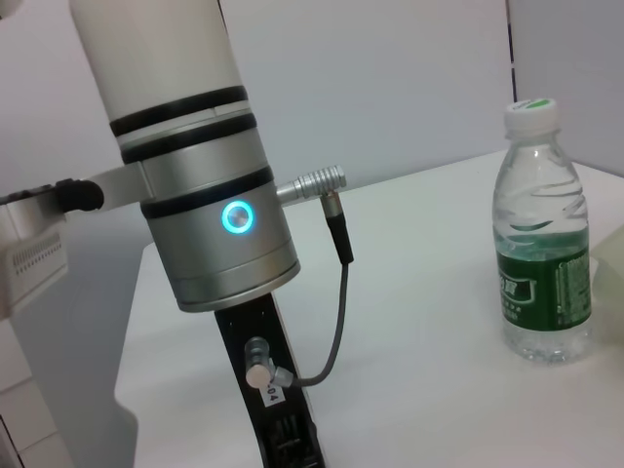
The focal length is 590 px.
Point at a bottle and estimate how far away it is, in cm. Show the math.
Position in the image: (540, 207)
Edge pixels: (533, 101), (549, 362)
Apparent size = √((549 − 533)² + (362 − 101)²) = 261 px
Real size ≈ 17.8 cm
Distance from the camera = focal length × real size / apparent size = 590 × 17.8 / 261 = 40.2 cm
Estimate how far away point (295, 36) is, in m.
0.83
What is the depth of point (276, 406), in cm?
29.4
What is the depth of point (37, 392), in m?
1.28
